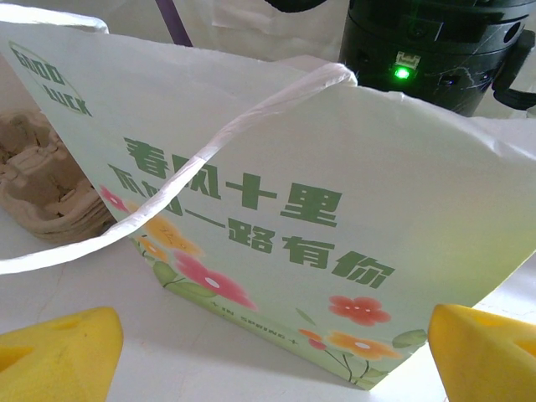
Question: Is 10cm more than the distance from the fingertips to the pulp cup carrier near (x=42, y=185)? (Y/N)
Answer: N

Question: Fingertips to the flowered paper bag near (x=352, y=218), what's the distance (cm)?
Answer: 3.9cm

